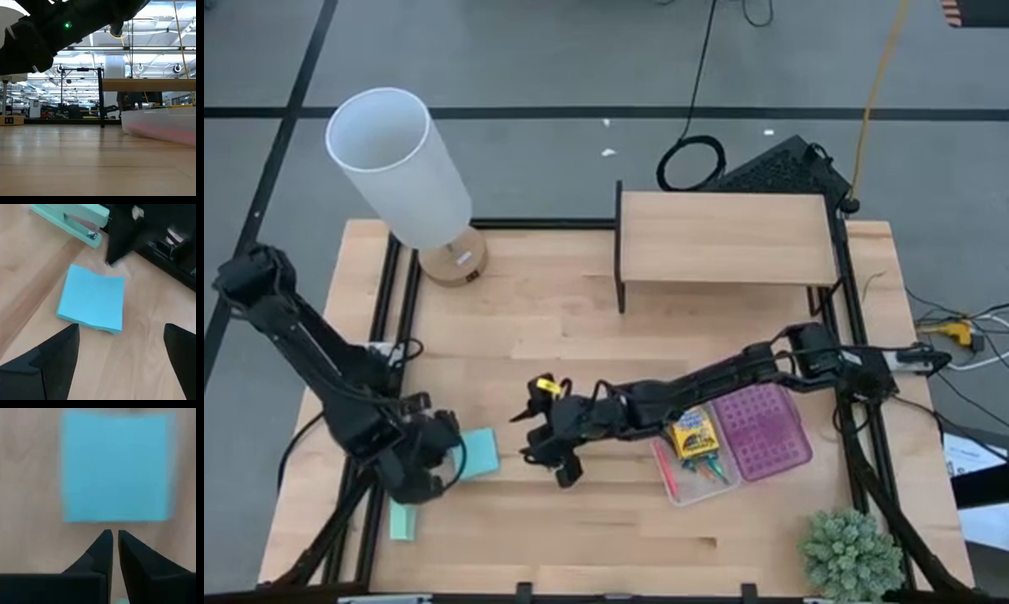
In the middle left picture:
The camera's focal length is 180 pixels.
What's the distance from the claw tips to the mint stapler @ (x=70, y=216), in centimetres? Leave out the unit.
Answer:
23.2
